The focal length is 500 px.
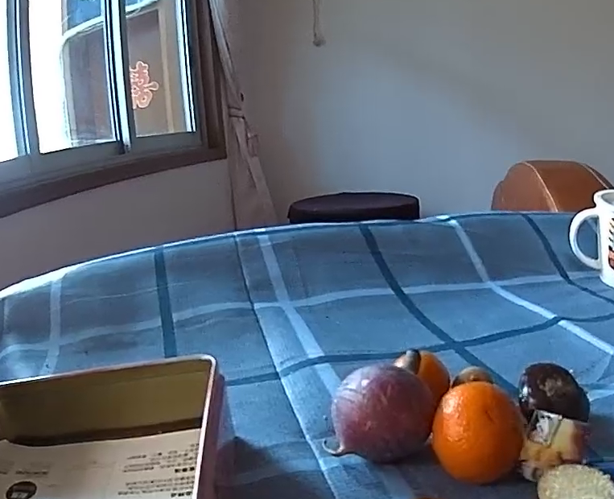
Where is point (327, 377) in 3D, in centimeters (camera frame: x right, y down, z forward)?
(1.3, 8.2, 30.6)

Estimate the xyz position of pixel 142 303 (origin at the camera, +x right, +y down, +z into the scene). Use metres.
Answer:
(-0.146, 0.043, 0.418)

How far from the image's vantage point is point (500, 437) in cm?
18.9

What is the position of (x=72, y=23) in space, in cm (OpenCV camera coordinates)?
(-84.8, -89.9, 155.6)

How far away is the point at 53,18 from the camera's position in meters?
1.454

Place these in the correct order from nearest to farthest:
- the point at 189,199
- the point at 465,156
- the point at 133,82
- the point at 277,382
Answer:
the point at 277,382 → the point at 133,82 → the point at 189,199 → the point at 465,156

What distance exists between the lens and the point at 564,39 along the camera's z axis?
7.091 feet

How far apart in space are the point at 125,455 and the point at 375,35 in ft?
8.451

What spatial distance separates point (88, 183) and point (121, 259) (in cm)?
121.8

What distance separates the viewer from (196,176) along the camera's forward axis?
7.333 ft

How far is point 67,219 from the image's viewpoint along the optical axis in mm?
1429

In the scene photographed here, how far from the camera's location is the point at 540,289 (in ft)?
1.509

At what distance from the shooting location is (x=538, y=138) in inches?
91.54

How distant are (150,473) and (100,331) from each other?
20.1 centimetres

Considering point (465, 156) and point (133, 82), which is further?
point (465, 156)

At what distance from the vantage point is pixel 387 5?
2.379 metres

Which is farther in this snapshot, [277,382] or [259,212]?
[259,212]

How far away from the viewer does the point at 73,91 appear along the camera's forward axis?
5.262 ft

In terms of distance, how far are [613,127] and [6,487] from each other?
2.769m

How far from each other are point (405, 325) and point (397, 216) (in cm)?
178.6

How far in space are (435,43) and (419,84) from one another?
9.91 inches

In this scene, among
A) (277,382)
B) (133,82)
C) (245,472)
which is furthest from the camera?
(133,82)

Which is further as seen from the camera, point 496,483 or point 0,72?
point 0,72
